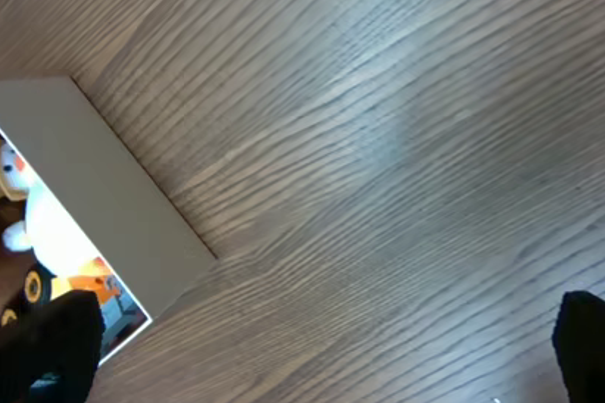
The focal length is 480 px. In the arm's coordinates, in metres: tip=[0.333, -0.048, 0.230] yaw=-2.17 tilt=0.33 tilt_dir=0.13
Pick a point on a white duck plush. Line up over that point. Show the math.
White duck plush: pixel (49, 233)
Where the gripper would land: (401, 132)
Gap right in the image ≈ -0.233 m
Gap up in the image ≈ -0.072 m
Image right, in the arm's axes = (cos(yaw), sin(yaw)) = (cos(-2.17), sin(-2.17)) = (-0.564, -0.826)
Image up, in the arm's axes = (-sin(yaw), cos(yaw)) = (0.826, -0.564)
Move = gap right * image right + gap up * image up = -0.233 * (-0.564, -0.826) + (-0.072) * (0.826, -0.564) = (0.072, 0.233) m
New position = tip + move = (0.333, -0.048) + (0.072, 0.233) = (0.405, 0.185) m
Distance to move = sqrt(0.072^2 + 0.233^2) = 0.244 m
Lined up already (within 0.02 m)? 0.244 >= 0.02, so no
